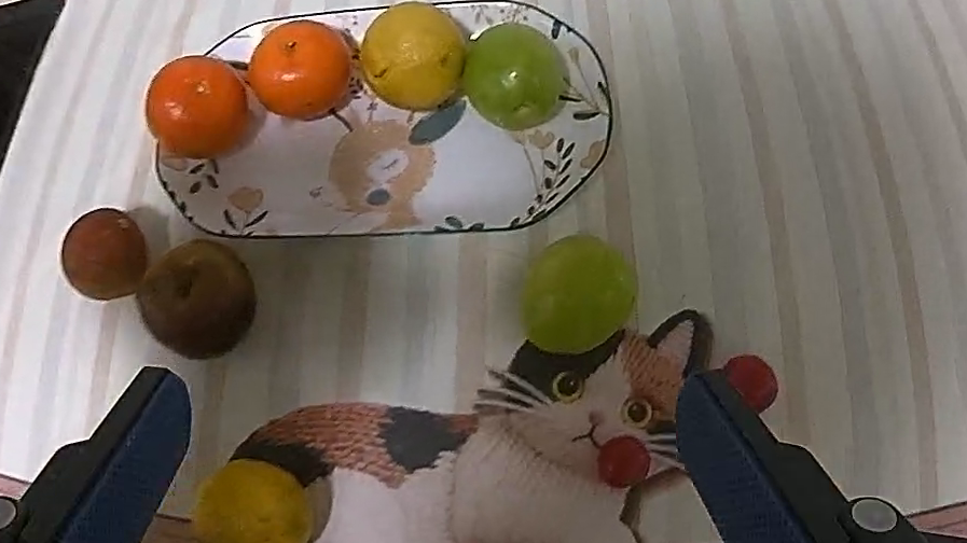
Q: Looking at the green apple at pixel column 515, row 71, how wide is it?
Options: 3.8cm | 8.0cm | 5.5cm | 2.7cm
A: 5.5cm
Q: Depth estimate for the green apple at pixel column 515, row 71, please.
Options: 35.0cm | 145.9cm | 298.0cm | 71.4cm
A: 35.0cm
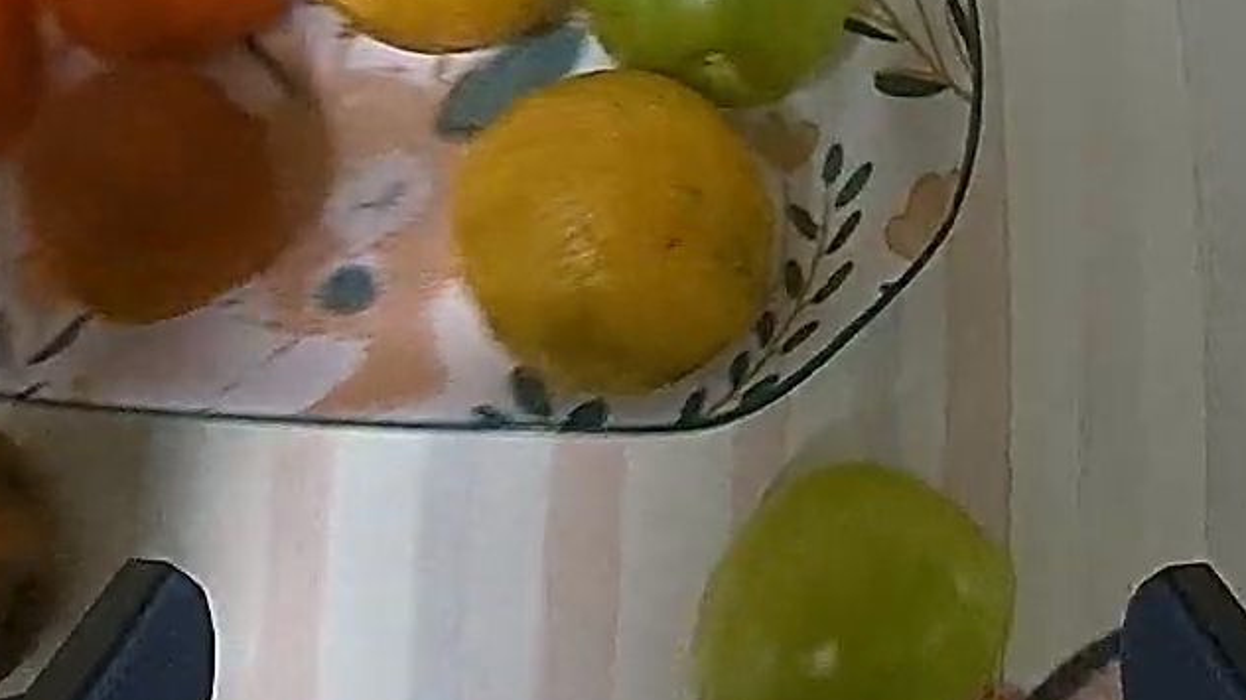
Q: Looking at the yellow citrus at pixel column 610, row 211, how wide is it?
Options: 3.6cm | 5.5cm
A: 5.5cm
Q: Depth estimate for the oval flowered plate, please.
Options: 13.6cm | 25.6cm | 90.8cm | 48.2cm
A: 25.6cm
